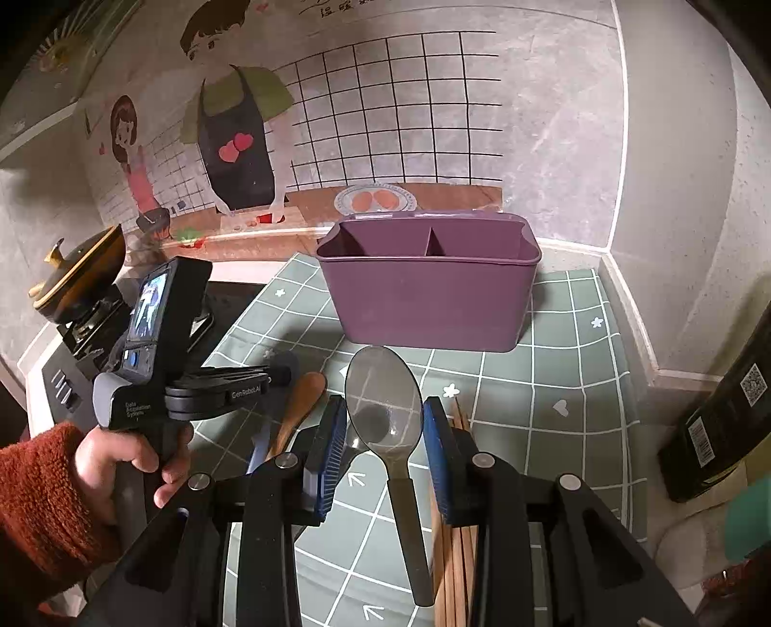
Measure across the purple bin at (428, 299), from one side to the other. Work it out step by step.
Real size ≈ 13.3 cm
Opposite edges: (424, 348), (430, 213)
Apparent size = √((430 - 424)² + (348 - 213)²) = 135 px
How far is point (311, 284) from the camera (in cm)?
40.6
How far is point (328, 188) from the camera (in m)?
0.38
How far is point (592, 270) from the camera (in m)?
0.30
